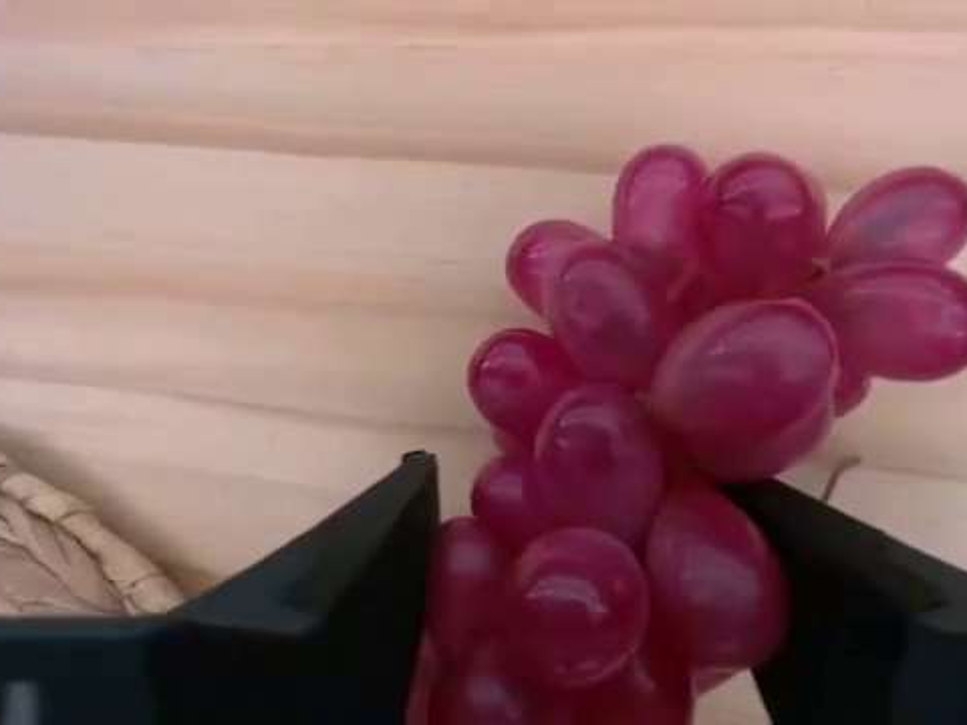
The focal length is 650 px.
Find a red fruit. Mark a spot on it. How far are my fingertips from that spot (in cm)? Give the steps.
Where the fingertips would meet: at (578, 475), depth ≈ 10.9 cm
Red fruit: at (577, 587), depth ≈ 6.8 cm
Ahead = object depth - fingertip depth = 6.8 - 10.9 = -4.1 cm
Right of the fingertips ≈ -0.4 cm
Down from the fingertips ≈ 0.5 cm
Total distance = sqrt(ahead^2 + right^2 + down^2) = sqrt((-4.1)^2 + (-0.4)^2 + 0.5^2) = 4.1 cm
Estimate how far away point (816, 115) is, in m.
0.11
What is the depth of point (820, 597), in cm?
7.3
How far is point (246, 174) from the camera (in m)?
0.14
